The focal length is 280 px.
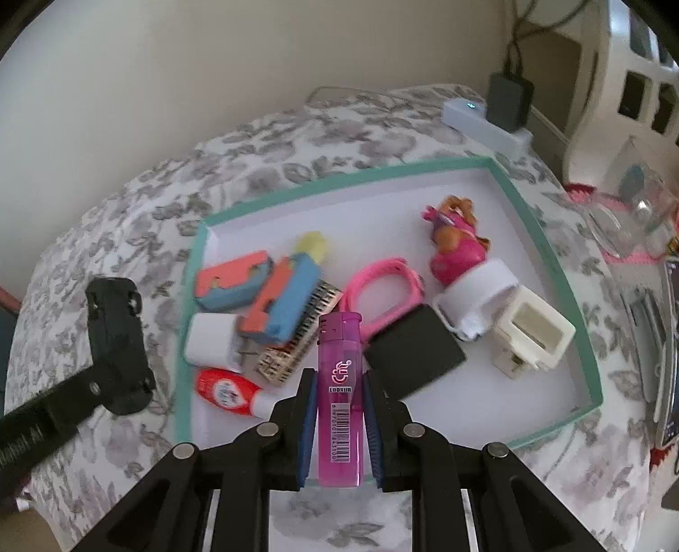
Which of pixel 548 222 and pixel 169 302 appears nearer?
pixel 548 222

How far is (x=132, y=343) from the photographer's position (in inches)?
4.43

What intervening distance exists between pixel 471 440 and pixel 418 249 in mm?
148

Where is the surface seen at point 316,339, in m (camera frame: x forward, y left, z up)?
(0.192, 0.016, -0.044)

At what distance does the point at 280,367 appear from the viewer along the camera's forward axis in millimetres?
174

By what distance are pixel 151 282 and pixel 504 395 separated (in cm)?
35.6

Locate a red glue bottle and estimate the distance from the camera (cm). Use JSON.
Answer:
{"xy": [230, 390], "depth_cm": 16.6}

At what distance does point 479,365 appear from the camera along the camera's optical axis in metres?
0.16

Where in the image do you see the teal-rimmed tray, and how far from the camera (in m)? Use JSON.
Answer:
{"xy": [553, 261], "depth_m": 0.162}

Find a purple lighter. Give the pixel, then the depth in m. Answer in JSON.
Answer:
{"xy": [340, 399], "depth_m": 0.109}

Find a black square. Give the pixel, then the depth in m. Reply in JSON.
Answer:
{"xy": [416, 358], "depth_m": 0.147}

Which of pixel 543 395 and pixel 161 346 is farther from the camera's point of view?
pixel 161 346

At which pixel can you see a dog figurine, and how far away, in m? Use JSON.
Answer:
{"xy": [456, 248], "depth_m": 0.167}

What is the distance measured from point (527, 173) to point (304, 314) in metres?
0.28

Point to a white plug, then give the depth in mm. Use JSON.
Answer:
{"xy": [210, 345], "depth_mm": 179}

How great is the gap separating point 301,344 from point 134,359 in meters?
0.11

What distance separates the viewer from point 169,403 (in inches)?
7.57

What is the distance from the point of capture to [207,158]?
1.242 ft

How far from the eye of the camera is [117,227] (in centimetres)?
36.4

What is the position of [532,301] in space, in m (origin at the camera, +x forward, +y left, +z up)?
(0.145, -0.122, -0.013)

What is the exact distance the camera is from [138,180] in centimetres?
43.0

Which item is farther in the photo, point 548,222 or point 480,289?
point 548,222

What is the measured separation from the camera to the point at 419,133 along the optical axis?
11.89 inches
